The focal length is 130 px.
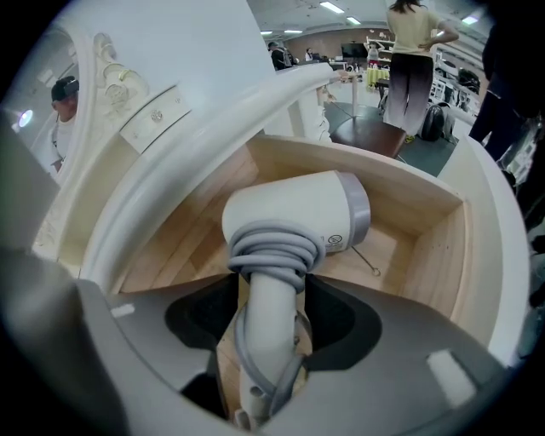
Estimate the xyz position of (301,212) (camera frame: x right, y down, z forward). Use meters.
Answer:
(0.021, -0.002, 0.094)

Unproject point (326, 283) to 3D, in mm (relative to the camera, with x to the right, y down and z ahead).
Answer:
(32, 41, 69)

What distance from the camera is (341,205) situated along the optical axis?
0.288ft

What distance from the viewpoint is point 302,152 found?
5.04 inches

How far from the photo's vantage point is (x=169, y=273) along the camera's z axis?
168mm

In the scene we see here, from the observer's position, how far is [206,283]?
6.5 cm

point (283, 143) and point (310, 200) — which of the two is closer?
point (310, 200)

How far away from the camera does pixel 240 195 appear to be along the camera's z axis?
0.382ft

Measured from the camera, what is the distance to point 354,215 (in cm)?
8.5

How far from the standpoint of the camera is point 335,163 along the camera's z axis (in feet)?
0.37

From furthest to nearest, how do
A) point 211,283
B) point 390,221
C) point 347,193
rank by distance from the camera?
point 390,221 > point 347,193 > point 211,283

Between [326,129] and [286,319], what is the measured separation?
0.31 m

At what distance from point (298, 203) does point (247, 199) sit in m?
0.04

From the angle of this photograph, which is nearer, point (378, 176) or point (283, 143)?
point (378, 176)

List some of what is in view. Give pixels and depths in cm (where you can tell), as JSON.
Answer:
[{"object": "white hair dryer", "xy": [289, 216], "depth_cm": 9.5}, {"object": "open wooden drawer", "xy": [426, 255]}]

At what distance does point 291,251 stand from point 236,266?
4.0 centimetres

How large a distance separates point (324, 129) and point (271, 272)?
0.27 meters

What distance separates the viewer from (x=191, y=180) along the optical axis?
0.292ft
